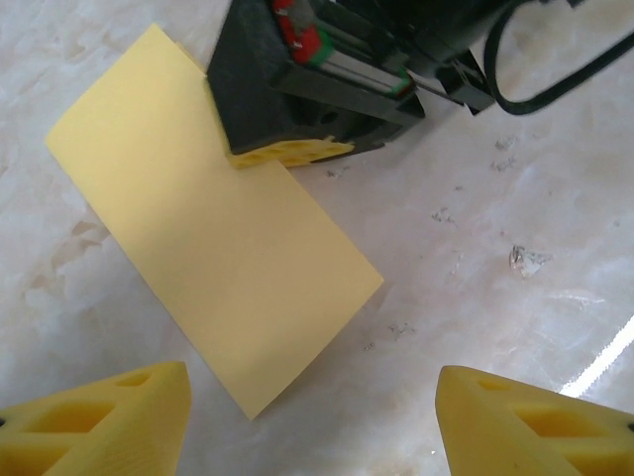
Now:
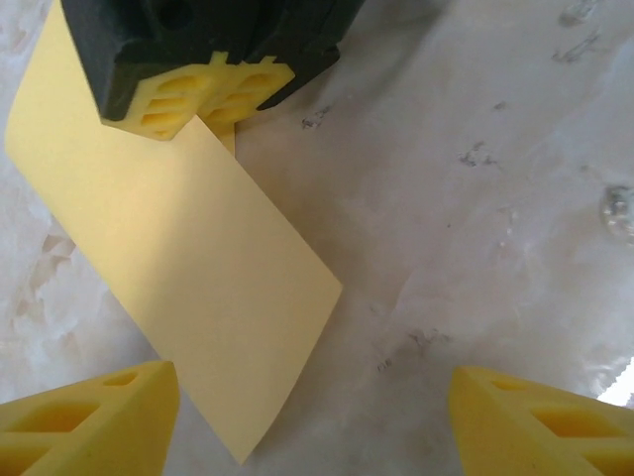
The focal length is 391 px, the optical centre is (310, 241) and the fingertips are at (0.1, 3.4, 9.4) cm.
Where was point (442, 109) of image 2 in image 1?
[424, 183]
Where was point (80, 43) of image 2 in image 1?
[227, 104]
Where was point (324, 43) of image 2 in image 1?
[382, 141]
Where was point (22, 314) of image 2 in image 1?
[37, 288]
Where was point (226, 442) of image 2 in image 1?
[239, 403]
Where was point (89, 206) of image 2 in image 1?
[138, 203]
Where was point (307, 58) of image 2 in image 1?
[366, 145]
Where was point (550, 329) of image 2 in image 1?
[476, 328]
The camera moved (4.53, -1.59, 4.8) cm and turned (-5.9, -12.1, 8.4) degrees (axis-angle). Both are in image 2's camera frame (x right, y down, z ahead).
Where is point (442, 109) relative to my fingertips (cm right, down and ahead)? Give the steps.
Same point in image 1: (424, 183)
Lens distortion: small
Corrected for the turn = (424, 183) rotated by (5.9, 12.1, -8.4) degrees = (511, 109)
Parallax in x = 511 - 442 = 69 px
Pixels from centre = 511 - 310 = 201 px
Depth = (focal length * move right - pixels from centre * move ahead) / parallax = (391 * 4.53 - 201 * 4.8) / 69 = (1771.23 - 964.8) / 69 = 806.43 / 69 = 11.7 cm
Right of the camera = (x - centre x) * depth / focal length = (442 - 310) * 11.7 / 391 = 3.9 cm
Down from the camera = (y - centre y) * depth / focal length = (109 - 241) * 11.7 / 391 = -3.9 cm
From the fingertips = (right, down, depth) - fingertips = (3.9, -3.9, 11.7) - (0.1, 3.4, 9.4) = (3.8, -7.3, 2.3) cm
Between the fingers? no
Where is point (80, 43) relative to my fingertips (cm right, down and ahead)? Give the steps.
Same point in image 1: (227, 104)
Lens distortion: small
Corrected for the turn = (227, 104) rotated by (5.9, 12.1, -8.4) degrees = (287, 70)
Parallax in x = 287 - 80 = 207 px
Pixels from centre = 287 - 310 = -23 px
Depth = (focal length * move right - pixels from centre * move ahead) / parallax = (391 * 4.53 - (-23) * 4.8) / 207 = (1771.23 - (-110.4)) / 207 = 1881.63 / 207 = 9.1 cm
Right of the camera = (x - centre x) * depth / focal length = (80 - 310) * 9.1 / 391 = -5.4 cm
Down from the camera = (y - centre y) * depth / focal length = (43 - 241) * 9.1 / 391 = -4.6 cm
From the fingertips = (right, down, depth) - fingertips = (-5.4, -4.6, 9.1) - (0.1, 3.4, 9.4) = (-5.5, -8.0, -0.3) cm
Between the fingers? no
